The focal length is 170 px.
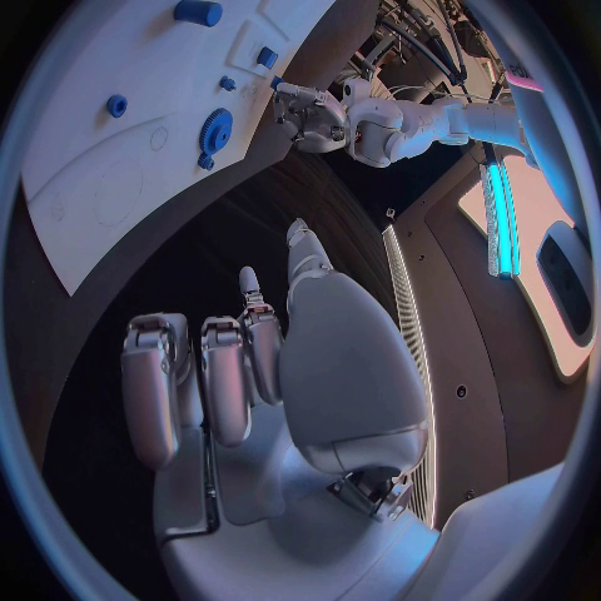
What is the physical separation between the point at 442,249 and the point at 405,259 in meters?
0.511

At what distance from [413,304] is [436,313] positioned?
270 mm

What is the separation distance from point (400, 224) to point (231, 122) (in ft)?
9.404

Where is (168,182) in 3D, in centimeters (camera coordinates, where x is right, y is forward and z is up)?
(-16.9, 16.5, 12.6)

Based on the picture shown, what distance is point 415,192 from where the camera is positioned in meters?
2.160

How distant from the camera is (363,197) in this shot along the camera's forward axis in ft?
8.130

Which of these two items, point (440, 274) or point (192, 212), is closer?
point (192, 212)

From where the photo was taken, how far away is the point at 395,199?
2.344 m

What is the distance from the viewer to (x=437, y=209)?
167.4 centimetres

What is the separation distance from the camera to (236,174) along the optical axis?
0.367 m

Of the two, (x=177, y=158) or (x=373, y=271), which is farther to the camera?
(x=373, y=271)

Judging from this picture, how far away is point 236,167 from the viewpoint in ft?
1.116

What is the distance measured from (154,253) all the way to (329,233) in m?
1.228

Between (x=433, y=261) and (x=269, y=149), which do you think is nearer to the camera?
(x=269, y=149)

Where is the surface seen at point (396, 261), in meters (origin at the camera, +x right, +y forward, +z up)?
(1.338, 1.978, 0.420)

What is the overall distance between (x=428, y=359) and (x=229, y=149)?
1.516m

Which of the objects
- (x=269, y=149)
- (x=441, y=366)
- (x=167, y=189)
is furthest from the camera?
(x=441, y=366)

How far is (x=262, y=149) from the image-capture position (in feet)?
1.330

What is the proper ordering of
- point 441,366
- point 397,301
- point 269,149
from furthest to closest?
point 397,301 → point 441,366 → point 269,149

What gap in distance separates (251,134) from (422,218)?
255.6 centimetres

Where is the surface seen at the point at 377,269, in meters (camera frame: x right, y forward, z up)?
(0.880, 1.669, 0.264)

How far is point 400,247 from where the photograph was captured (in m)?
2.046

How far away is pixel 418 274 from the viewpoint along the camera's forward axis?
1533 millimetres
